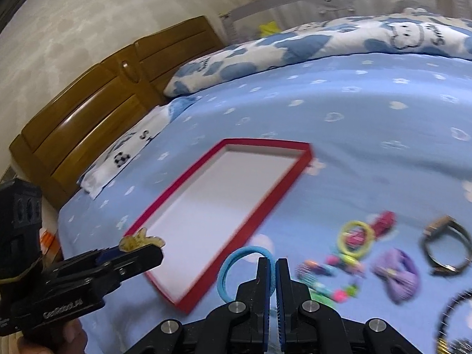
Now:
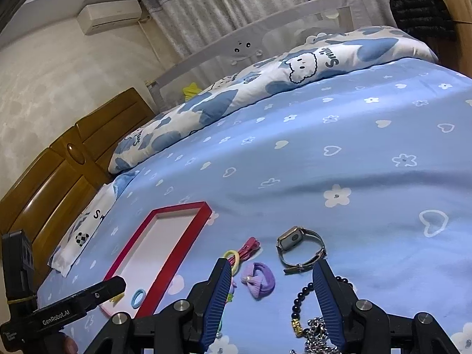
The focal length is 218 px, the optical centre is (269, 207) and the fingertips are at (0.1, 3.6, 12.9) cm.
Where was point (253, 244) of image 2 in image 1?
[390, 221]
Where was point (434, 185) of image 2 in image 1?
out of view
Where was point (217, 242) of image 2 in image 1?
[327, 202]
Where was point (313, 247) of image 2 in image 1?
[458, 247]
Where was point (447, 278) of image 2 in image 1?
out of view
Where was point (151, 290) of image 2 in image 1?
[224, 252]
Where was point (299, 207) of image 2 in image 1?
[436, 189]
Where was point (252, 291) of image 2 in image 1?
[396, 291]
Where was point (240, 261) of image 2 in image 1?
[373, 240]
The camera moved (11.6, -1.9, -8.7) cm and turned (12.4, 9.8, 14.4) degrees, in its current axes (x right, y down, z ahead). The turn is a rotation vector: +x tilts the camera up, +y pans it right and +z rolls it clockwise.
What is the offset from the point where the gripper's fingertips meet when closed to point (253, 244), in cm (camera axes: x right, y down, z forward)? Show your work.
Match in image 1: (390, 221)
Lens distortion: too large to triangulate
Depth ≈ 29.9 cm
Right of the camera = (x − centre x) × depth ÷ focal length = (253 − 269) × 29.9 ÷ 218 = -2.2 cm
Down from the camera = (y − centre y) × depth ÷ focal length = (244 − 207) × 29.9 ÷ 218 = 5.1 cm
From the fingertips = (right, down, depth) − fingertips = (-2.2, 5.1, 29.9) − (0.1, 3.6, 12.9) = (-2.3, 1.5, 17.0) cm
Between the fingers? no
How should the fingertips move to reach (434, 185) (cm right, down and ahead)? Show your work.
Match in image 1: out of view, so can't triangulate
Depth ≈ 23.4 cm
Right of the camera ≈ 22.5 cm
Down from the camera ≈ -3.0 cm
From the fingertips = (right, down, depth) − fingertips = (22.5, -3.0, 23.4) − (0.1, 3.6, 12.9) = (22.4, -6.6, 10.5) cm
Between the fingers? no
